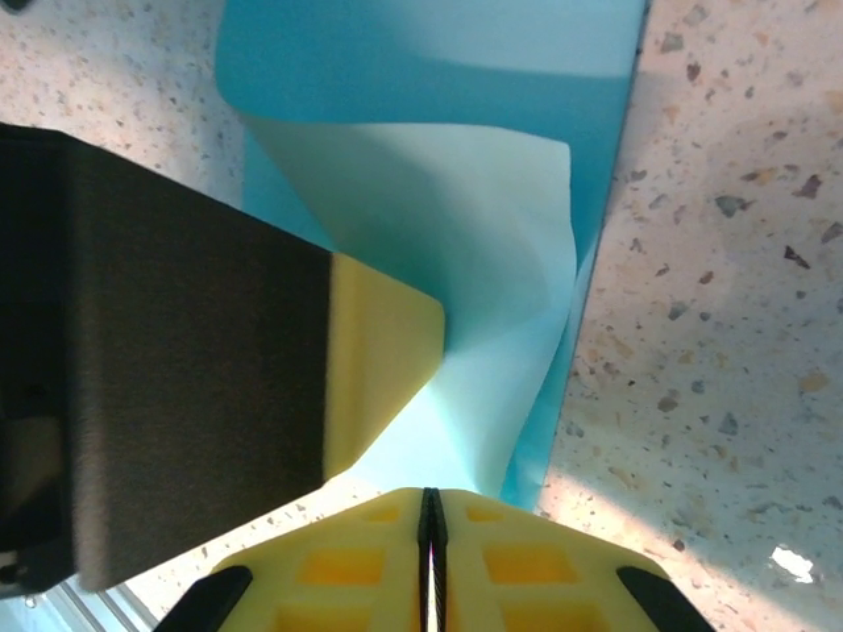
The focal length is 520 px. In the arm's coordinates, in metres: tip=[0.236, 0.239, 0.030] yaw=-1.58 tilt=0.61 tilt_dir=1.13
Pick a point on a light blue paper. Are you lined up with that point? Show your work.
Light blue paper: pixel (534, 66)
Going straight down, the gripper lands at: (490, 458)
Gap right in the image ~ 0.007 m
Gap up in the image ~ 0.078 m
Image right, in the arm's axes = (cos(yaw), sin(yaw)) = (cos(-1.58), sin(-1.58)) = (-0.009, -1.000)
Image up, in the arm's axes = (-sin(yaw), cos(yaw)) = (1.000, -0.009)
Move = gap right * image right + gap up * image up = 0.007 * (-0.009, -1.000) + 0.078 * (1.000, -0.009) = (0.078, -0.008) m
Target = tip + move = (0.236, 0.239) + (0.078, -0.008) = (0.314, 0.231) m
Length of the move = sqrt(0.078**2 + (-0.008)**2) = 0.078 m
Lined up (within 0.02 m)? 0.078 >= 0.02, so no
